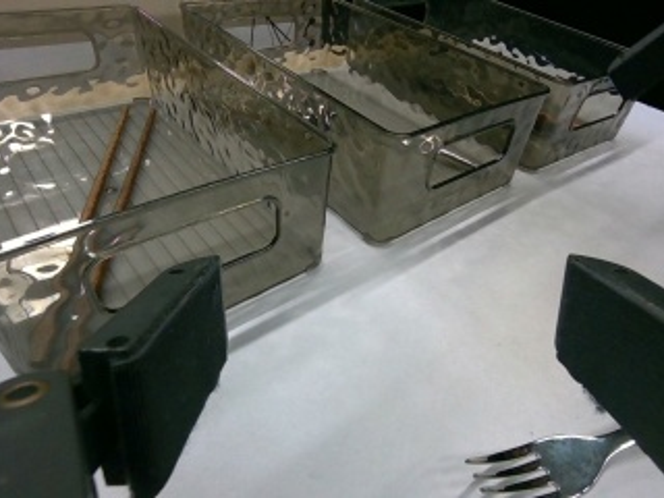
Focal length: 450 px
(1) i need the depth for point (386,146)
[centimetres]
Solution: 23.1 cm
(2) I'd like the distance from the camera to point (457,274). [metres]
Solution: 0.264 m
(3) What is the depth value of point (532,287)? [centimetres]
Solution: 26.2 cm
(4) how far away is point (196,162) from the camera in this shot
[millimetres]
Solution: 330 mm
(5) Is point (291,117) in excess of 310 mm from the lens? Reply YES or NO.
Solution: NO
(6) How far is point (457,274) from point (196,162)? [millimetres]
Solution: 200 mm
